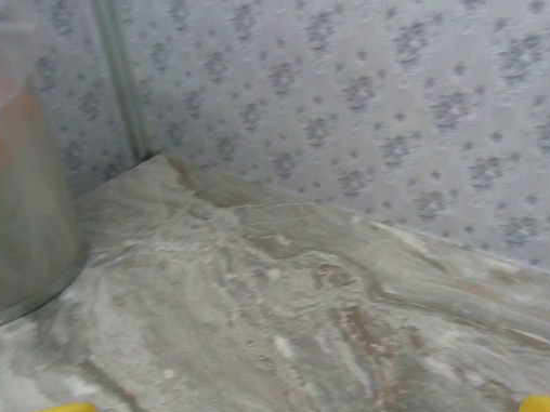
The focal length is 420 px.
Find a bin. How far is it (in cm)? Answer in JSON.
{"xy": [5, 206], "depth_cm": 40.1}
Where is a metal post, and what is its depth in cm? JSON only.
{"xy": [118, 76], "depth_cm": 71.2}
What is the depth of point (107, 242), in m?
0.565
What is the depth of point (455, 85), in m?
0.471
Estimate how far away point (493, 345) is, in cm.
43.0
